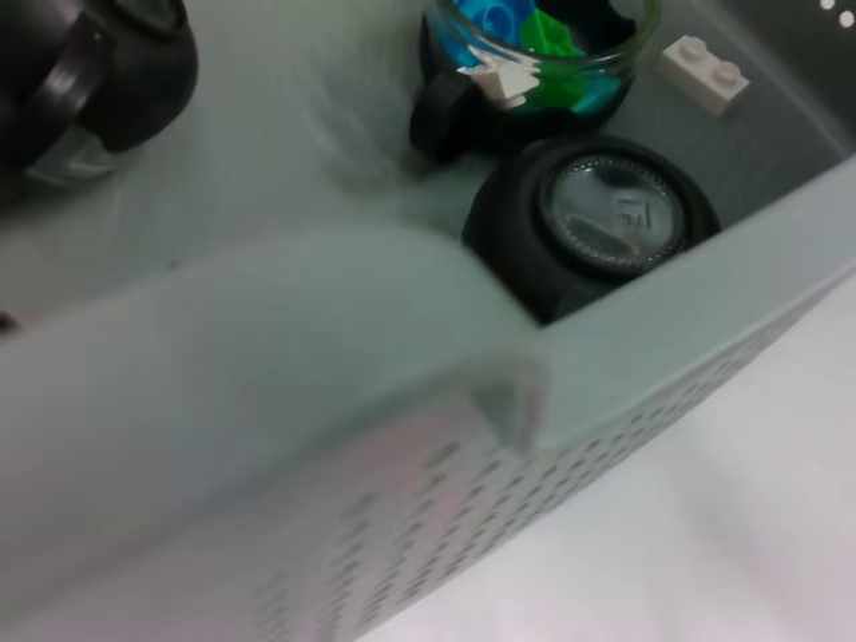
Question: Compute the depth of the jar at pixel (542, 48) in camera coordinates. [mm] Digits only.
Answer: 267

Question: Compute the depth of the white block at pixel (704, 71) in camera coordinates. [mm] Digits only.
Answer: 304

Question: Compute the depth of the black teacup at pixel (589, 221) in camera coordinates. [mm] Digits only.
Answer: 217

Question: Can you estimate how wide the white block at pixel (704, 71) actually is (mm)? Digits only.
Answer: 19

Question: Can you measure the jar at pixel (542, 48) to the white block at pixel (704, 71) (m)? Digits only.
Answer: 0.08

